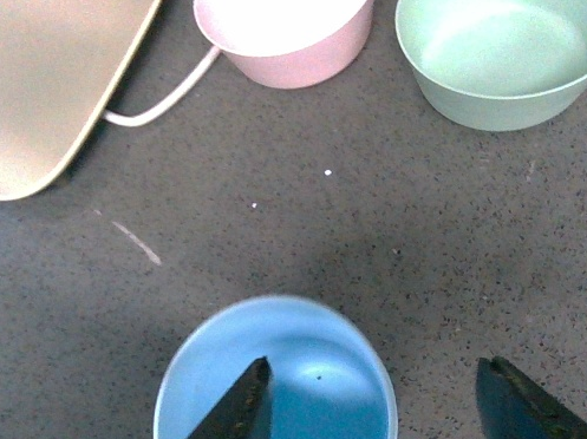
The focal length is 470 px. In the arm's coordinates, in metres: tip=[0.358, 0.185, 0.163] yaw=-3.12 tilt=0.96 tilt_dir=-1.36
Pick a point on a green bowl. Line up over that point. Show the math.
Green bowl: at (502, 50)
Spot straight below the gripper: (388, 401)
Offset right in the image: about 0.068 m
Offset up in the image: about 0.208 m
Image right, in the arm's axes = (cos(yaw), sin(yaw)) = (cos(-3.12), sin(-3.12)) = (-1.000, -0.022)
Image up, in the arm's axes = (-sin(yaw), cos(yaw)) = (0.022, -1.000)
Move = offset right * image right + offset up * image up = 0.068 * (-1.000, -0.022) + 0.208 * (0.022, -1.000) = (-0.063, -0.209) m
New position = tip + move = (0.358, 0.185) + (-0.063, -0.209) = (0.295, -0.024) m
Length of the move = sqrt((-0.063)^2 + (-0.209)^2) = 0.218 m
Lined up to begin with (within 0.02 m)? 0.218 >= 0.02, so no
